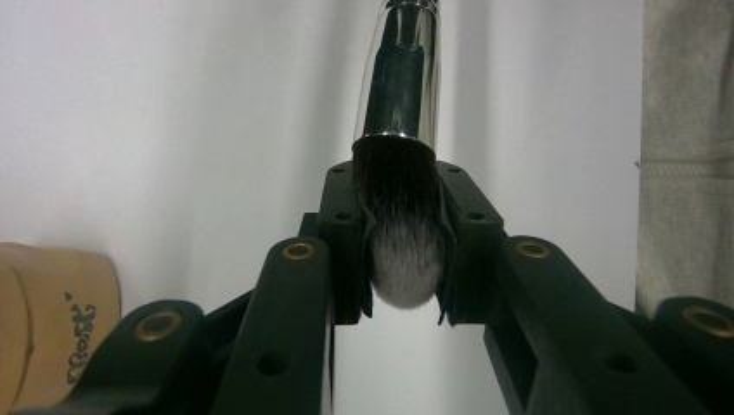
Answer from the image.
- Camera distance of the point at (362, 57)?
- 20.6 centimeters
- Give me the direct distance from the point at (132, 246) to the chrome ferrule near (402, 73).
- 17.6 centimeters
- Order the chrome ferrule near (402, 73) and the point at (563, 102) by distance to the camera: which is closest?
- the chrome ferrule near (402, 73)
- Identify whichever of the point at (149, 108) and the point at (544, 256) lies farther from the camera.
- the point at (149, 108)
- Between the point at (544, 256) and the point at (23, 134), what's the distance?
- 25.8 centimeters
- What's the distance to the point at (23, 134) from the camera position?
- 20.0 centimeters
